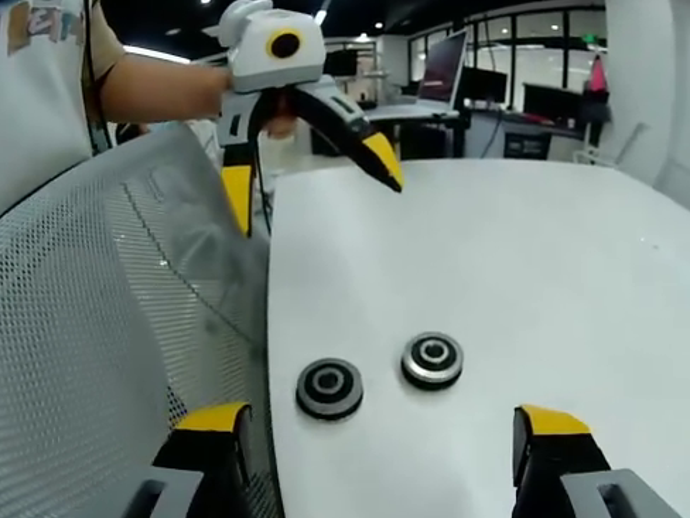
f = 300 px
[request] checking depth order, point (502,139) or point (485,371) nearer the camera?
[reply] Point (502,139) and point (485,371) differ in depth, and the closer of them is point (485,371).
[request] What's the z-distance of point (539,203) from the camera? (in inches)
[reply] The range from the camera to point (539,203) is 17 inches.
[request] Point (352,341) is how far from the camera? (in inches)
[reply] Seen from the camera, point (352,341) lies at a depth of 9 inches.
[request] Depth reading at point (455,241)? (in inches)
[reply] In camera coordinates, point (455,241) has a depth of 13 inches.
[request] What's the spatial distance between point (485,371) and point (352,341)? (in inches)
[reply] Point (485,371) and point (352,341) sit about 4 inches from each other.
[request] If I'm looking through this camera, how far away is point (504,20)? (in inches)
[reply] Seen from the camera, point (504,20) lies at a depth of 99 inches.
